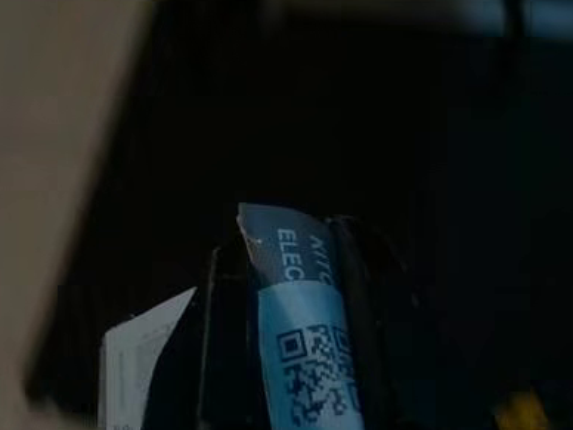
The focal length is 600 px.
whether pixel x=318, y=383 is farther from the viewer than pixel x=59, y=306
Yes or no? No
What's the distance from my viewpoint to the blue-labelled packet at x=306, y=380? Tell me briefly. The blue-labelled packet at x=306, y=380 sits about 0.076m away.
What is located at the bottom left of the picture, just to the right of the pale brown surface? A pale, paper-like label or piece
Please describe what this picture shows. The picture shows a dim, blurry close-up of a dark area with a curved, bluish printed item bearing a QR code, a pale piece of labelled material beside it, and a small yellow patch in a lower corner.
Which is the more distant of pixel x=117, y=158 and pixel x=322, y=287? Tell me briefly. Pixel x=117, y=158 is further away.
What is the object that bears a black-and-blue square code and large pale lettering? It appears to be a curved, printed label or packet.
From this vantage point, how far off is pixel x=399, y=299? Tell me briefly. Maybe 0.082m.
